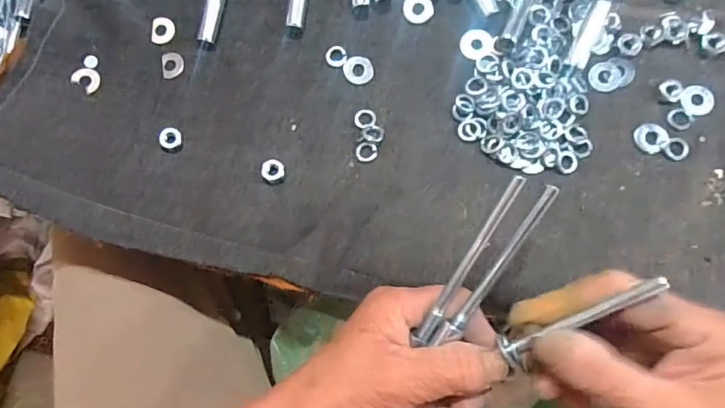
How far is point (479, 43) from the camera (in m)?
0.305
